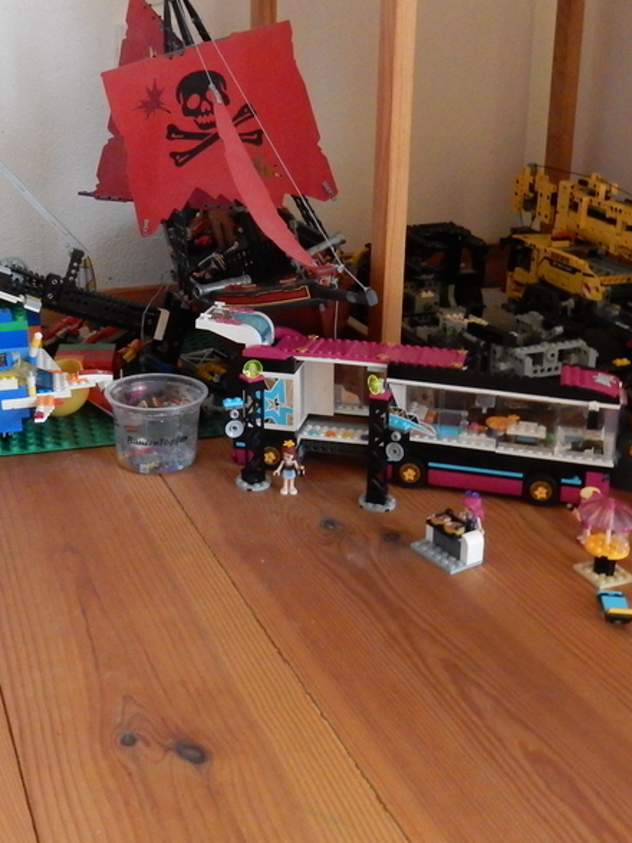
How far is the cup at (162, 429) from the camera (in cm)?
99.4
